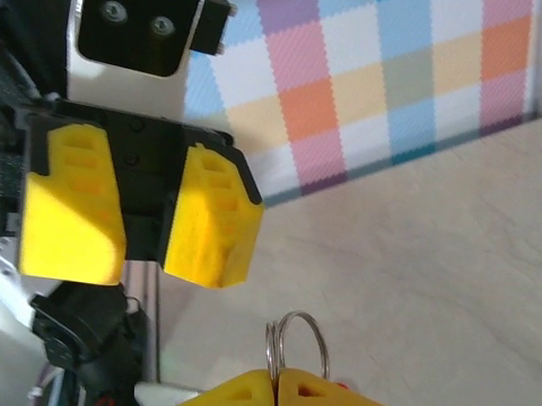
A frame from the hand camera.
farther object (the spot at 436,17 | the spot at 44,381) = spot at 436,17
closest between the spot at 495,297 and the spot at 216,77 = spot at 495,297
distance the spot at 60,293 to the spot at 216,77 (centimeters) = 39.9
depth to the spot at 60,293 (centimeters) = 41.7
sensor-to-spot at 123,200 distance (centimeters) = 19.7
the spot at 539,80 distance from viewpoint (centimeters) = 79.3
